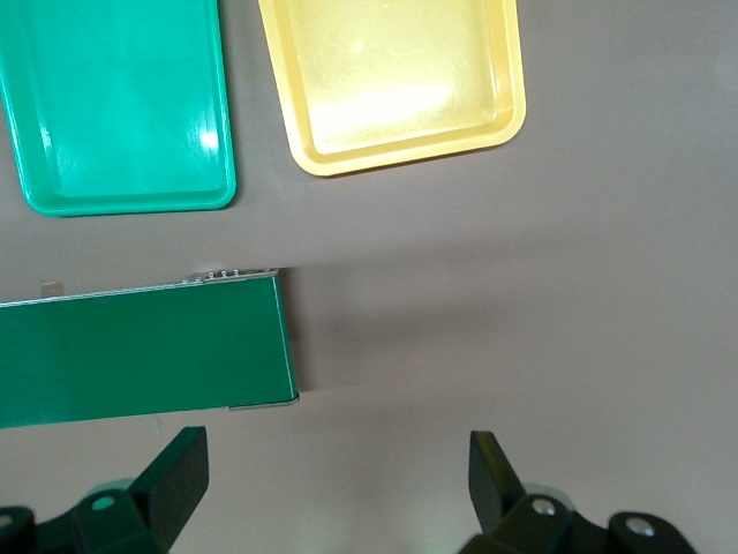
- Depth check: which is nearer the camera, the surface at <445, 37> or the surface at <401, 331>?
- the surface at <445, 37>
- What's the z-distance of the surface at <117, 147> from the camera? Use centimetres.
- 52.7 cm
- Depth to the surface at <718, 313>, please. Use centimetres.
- 56.0 cm
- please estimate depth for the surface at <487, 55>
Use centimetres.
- 49.9 cm
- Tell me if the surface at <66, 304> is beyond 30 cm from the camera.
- yes
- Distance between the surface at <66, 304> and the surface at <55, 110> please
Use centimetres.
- 22.9 cm
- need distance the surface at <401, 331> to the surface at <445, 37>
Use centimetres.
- 34.9 cm
